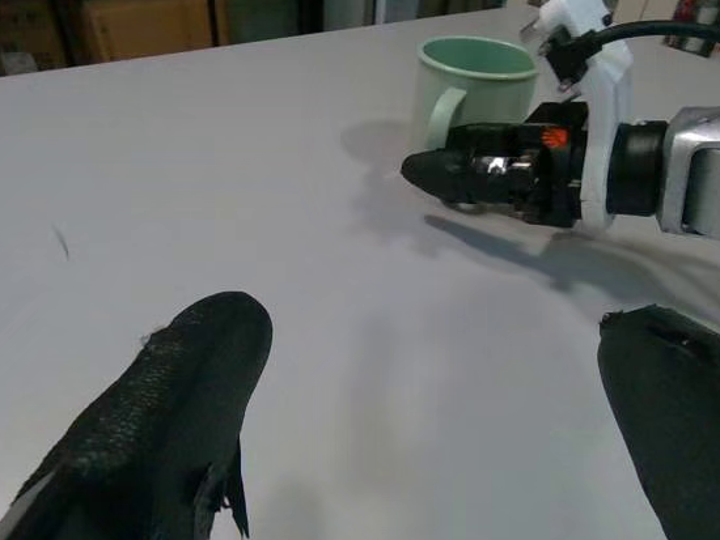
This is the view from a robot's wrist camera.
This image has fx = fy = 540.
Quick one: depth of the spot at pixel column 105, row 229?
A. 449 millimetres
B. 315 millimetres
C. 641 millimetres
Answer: B
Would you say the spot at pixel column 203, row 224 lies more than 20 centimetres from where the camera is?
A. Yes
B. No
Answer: A
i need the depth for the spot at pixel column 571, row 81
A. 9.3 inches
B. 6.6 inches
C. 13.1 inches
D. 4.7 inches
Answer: A
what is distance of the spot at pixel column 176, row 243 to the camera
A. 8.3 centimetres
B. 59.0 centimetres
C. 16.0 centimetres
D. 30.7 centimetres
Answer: D
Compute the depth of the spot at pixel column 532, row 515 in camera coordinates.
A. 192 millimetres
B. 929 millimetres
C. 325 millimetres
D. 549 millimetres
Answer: A
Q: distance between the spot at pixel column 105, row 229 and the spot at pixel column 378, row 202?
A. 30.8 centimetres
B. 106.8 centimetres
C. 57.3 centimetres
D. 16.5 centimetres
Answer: D
